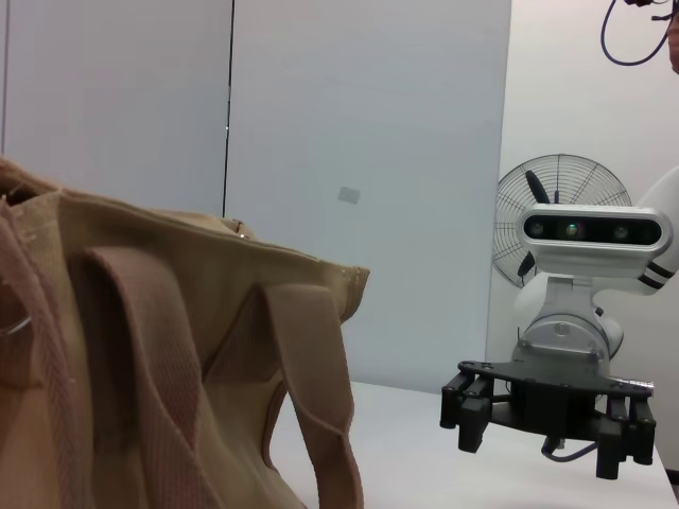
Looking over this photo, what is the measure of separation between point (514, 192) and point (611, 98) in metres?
0.486

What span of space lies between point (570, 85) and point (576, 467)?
2.151 metres

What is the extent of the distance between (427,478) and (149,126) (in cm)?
52.1

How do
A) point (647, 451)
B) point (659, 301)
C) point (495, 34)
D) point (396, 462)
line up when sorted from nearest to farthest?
1. point (647, 451)
2. point (396, 462)
3. point (495, 34)
4. point (659, 301)

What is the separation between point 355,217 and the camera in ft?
2.999

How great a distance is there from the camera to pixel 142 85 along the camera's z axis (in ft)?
2.563

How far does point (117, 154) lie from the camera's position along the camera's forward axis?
74.7cm

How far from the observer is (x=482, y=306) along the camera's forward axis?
0.858 meters

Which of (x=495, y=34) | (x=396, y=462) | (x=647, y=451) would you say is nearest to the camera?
(x=647, y=451)

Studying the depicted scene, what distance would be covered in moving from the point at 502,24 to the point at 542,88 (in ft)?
5.917

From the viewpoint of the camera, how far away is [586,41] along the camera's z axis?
2.459 metres

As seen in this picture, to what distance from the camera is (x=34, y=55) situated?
0.623m

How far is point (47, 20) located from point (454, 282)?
1.857ft

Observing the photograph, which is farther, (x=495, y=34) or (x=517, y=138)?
(x=517, y=138)

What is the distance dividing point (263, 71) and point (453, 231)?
0.366 meters

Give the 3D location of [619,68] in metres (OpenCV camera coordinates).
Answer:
(1.065, -0.704, 2.427)

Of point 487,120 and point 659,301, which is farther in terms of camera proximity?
point 659,301

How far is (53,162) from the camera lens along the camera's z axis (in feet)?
2.157

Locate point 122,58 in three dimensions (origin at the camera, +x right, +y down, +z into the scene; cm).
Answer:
(-23.9, -22.6, 74.2)

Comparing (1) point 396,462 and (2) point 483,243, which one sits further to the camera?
(2) point 483,243

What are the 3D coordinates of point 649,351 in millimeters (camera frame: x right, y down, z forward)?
(1155, 344, 2378)

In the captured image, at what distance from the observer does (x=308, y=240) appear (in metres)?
0.938

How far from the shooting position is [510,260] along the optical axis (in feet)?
8.321
